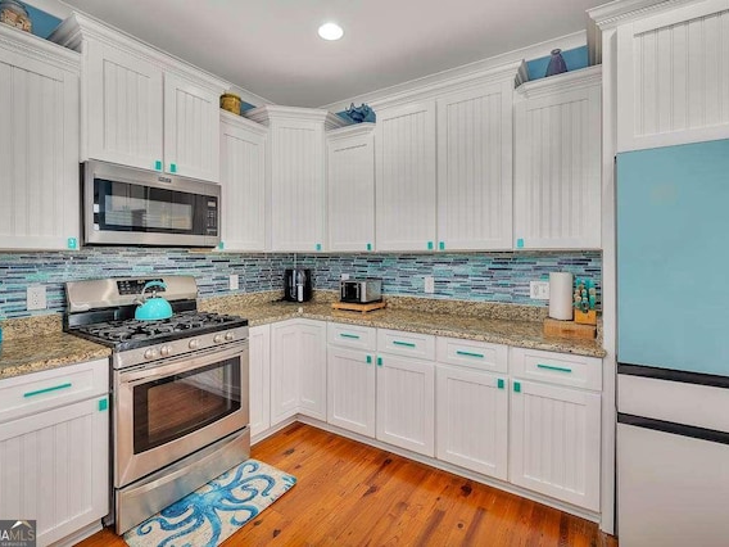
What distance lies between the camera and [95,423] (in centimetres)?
180

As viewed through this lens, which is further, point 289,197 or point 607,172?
point 289,197

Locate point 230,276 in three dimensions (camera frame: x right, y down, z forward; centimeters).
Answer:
(-115, 3, 320)

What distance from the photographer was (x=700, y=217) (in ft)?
5.03

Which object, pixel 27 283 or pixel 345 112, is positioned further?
pixel 345 112

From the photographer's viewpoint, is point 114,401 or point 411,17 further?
point 411,17

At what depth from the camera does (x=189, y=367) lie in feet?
7.00

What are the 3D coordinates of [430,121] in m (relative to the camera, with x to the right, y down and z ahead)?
(0.47, -1.09, 2.67)

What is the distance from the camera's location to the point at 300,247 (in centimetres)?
322

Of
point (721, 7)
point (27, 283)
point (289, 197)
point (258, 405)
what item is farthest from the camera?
point (289, 197)

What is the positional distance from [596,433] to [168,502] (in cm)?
227

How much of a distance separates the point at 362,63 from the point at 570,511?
3.15 meters

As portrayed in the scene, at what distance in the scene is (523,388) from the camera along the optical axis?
2.07 m

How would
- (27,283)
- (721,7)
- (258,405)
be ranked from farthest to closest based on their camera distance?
(258,405) > (27,283) > (721,7)

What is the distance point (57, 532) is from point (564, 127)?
332cm

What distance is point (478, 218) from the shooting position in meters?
2.51

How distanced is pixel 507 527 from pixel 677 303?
4.45ft

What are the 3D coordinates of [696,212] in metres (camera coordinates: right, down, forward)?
(1.38, -0.25, 1.54)

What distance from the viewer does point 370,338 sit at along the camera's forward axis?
104 inches

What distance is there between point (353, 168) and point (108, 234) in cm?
180

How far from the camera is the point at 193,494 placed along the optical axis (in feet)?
7.00

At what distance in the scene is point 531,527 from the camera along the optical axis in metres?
1.90

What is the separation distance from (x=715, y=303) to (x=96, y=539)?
2.99m
